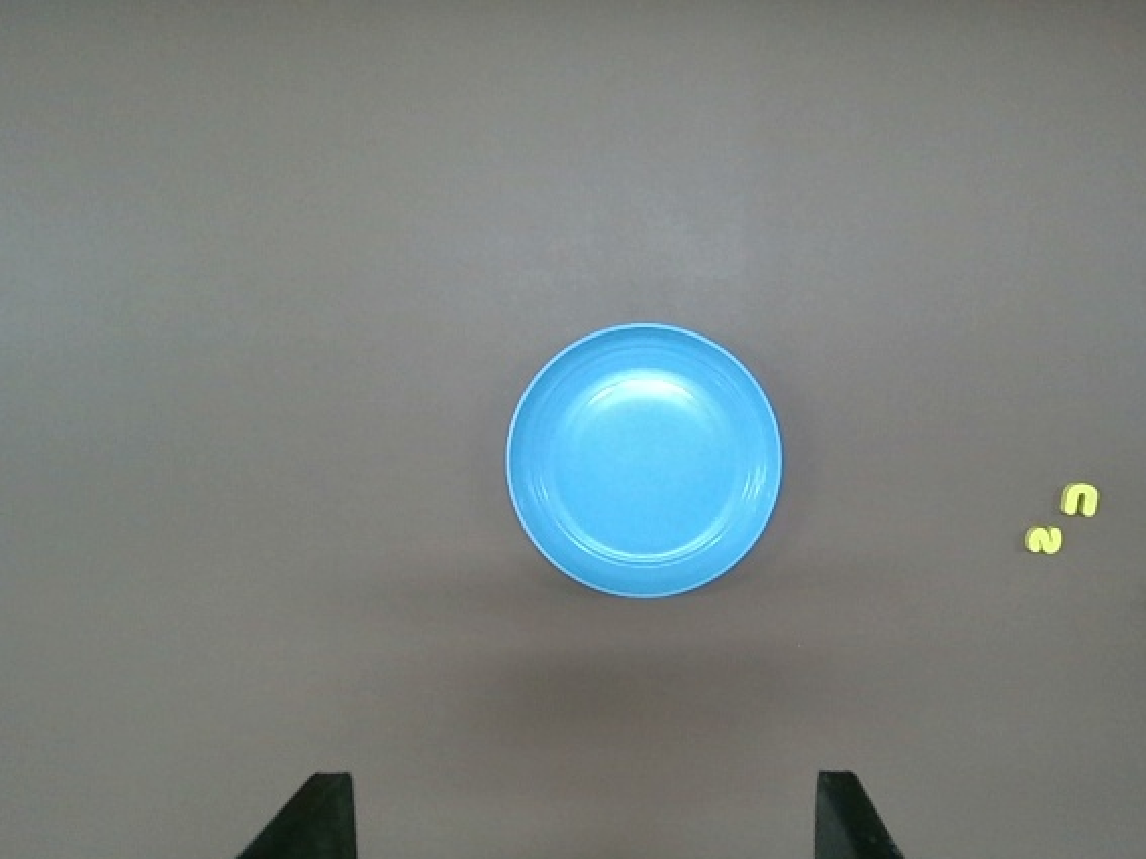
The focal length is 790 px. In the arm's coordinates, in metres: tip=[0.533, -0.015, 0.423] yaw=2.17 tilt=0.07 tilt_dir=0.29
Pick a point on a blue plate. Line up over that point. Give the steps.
Blue plate: at (641, 453)
Where the gripper would land: (636, 488)
Gap right in the image ≈ 0.004 m
Gap up in the image ≈ 0.026 m
Image right, in the arm's axes = (cos(yaw), sin(yaw)) = (cos(2.17), sin(2.17)) = (-0.564, 0.826)
Image up, in the arm's axes = (-sin(yaw), cos(yaw)) = (-0.826, -0.564)
Move = gap right · image right + gap up · image up = 0.004 · (-0.564, 0.826) + 0.026 · (-0.826, -0.564) = (-0.024, -0.011) m
New position = tip + move = (0.533, -0.015) + (-0.024, -0.011) = (0.509, -0.026) m
Distance to move = √((-0.024)² + (-0.011)²) = 0.026 m
Lined up before moving (within 0.02 m)? 0.026 ≥ 0.02, so no
